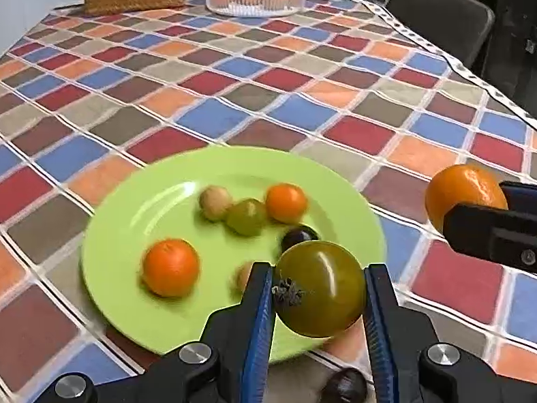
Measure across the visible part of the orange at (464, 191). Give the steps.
Real size ≈ 3.2 cm
Edges: (424, 207), (497, 179)
Apparent size = sqrt((497 - 424)^2 + (207 - 179)^2) = 78 px
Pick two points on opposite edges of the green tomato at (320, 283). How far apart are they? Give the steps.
Real size ≈ 2.7 cm
Edges: (301, 335), (335, 243)
Apparent size = sqrt((335 - 301)^2 + (335 - 243)^2) = 98 px
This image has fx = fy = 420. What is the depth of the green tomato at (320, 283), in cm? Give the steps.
Depth = focal length * real size / apparent size = 420 * 2.7 / 98 = 11.6 cm
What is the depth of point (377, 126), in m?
0.491
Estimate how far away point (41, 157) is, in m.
0.381
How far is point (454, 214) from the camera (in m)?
0.148
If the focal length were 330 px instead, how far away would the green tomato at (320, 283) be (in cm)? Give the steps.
Depth = focal length * real size / apparent size = 330 * 2.7 / 98 = 9.1 cm
